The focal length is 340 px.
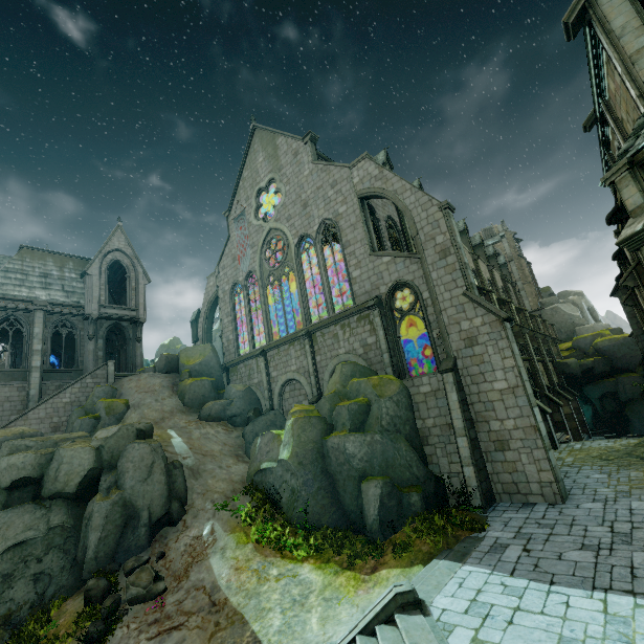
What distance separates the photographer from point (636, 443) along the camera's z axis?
2020 centimetres

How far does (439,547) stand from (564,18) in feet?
55.5

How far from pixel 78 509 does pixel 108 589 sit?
165 inches

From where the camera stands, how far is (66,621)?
11.3 metres

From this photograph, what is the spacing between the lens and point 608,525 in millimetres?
10302

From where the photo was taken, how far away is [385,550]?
11.9m

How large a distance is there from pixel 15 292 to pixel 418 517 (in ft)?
105

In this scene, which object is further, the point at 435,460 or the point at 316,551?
the point at 435,460

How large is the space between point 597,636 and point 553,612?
0.93 m

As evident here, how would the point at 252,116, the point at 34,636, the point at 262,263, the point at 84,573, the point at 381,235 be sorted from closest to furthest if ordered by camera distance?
the point at 34,636, the point at 84,573, the point at 381,235, the point at 262,263, the point at 252,116

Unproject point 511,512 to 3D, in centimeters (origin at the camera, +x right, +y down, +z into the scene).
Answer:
(734, 735, 1285)

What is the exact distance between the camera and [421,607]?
7.81 meters

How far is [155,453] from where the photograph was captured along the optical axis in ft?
49.5

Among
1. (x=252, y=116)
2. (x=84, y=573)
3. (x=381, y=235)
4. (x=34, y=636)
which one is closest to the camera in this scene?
(x=34, y=636)

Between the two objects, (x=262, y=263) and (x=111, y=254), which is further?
(x=111, y=254)

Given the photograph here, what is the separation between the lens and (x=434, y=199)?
17.7 m

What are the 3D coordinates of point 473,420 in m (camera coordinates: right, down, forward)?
(6.99, 4.50, 15.29)

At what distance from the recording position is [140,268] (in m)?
32.6

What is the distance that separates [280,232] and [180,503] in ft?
63.0

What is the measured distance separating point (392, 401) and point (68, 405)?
916 inches

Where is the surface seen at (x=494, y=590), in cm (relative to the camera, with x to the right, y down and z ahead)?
(420, 650, 808)

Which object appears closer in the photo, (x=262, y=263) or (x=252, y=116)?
(x=262, y=263)

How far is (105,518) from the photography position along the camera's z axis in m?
13.3
